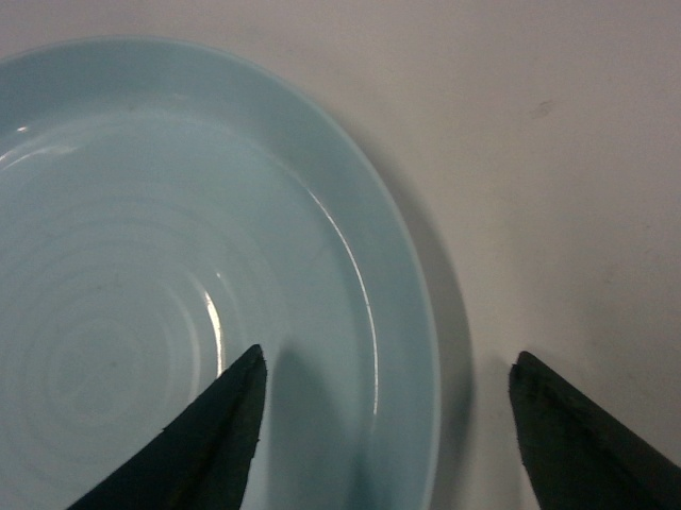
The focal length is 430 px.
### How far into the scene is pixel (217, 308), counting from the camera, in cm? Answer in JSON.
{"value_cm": 11.8}

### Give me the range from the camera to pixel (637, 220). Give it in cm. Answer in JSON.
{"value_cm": 11.4}

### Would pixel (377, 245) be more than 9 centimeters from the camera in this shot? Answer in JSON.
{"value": true}

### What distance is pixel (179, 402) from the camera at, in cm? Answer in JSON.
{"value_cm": 11.3}

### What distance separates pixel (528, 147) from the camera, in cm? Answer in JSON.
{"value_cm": 12.2}

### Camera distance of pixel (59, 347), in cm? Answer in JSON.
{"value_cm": 12.0}

